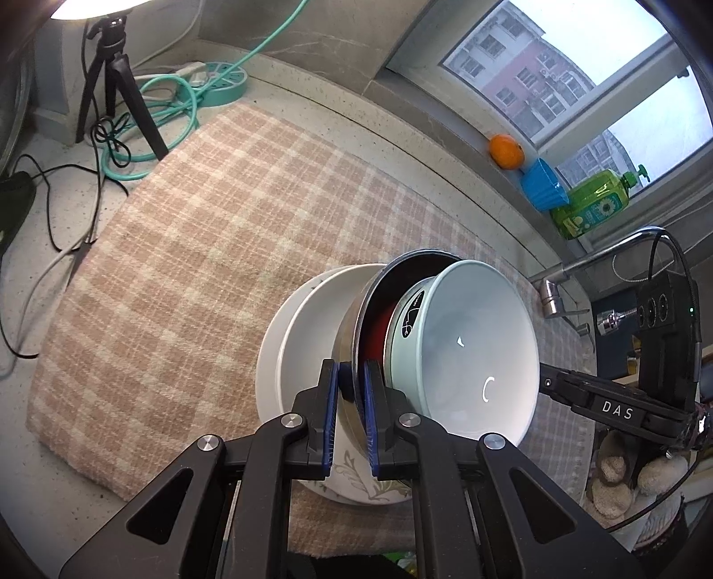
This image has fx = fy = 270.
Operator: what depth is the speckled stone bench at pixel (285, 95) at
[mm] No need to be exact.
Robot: 368 millimetres
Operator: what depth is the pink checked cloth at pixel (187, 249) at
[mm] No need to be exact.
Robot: 201 millimetres
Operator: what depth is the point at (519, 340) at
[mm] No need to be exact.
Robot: 155 millimetres
